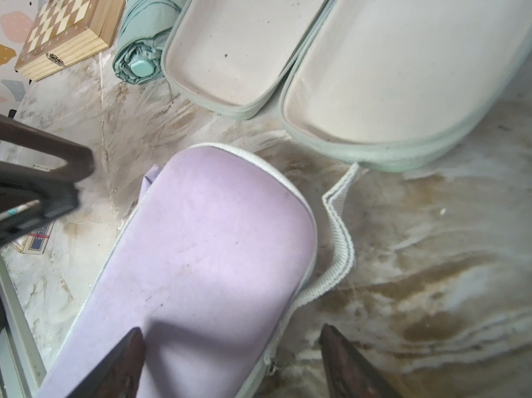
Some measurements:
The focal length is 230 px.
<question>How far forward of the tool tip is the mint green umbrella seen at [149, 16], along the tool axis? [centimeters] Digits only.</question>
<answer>17.6</answer>
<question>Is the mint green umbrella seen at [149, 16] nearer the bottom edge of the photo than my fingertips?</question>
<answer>no</answer>
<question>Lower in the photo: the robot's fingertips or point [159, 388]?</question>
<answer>point [159, 388]</answer>
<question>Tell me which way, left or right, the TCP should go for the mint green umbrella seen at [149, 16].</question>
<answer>left</answer>
